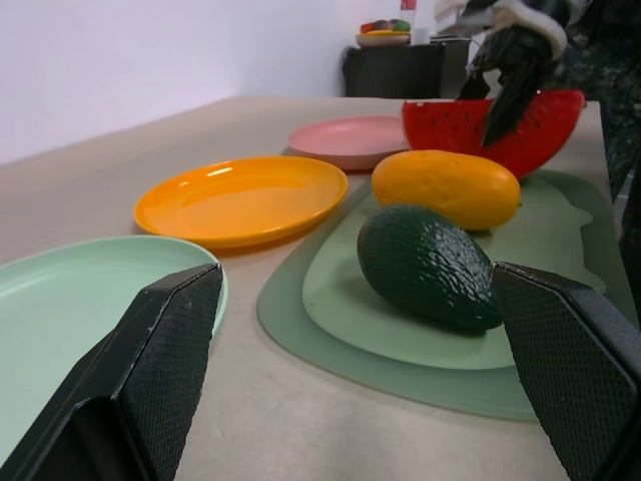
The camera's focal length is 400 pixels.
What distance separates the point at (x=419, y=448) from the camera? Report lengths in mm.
157 millimetres
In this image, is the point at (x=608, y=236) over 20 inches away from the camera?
No
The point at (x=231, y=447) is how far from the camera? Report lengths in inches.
6.5 inches
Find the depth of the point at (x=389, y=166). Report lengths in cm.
31.3 centimetres
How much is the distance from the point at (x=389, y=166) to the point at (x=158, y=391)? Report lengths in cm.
27.4 centimetres
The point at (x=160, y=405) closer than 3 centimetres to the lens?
No
